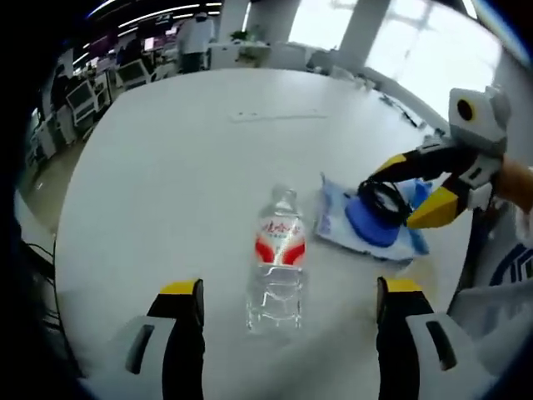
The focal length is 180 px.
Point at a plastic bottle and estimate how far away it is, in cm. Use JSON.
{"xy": [276, 275], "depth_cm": 14.0}
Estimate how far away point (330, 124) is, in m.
0.439
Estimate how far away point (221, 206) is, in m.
0.229
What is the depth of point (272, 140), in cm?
33.7
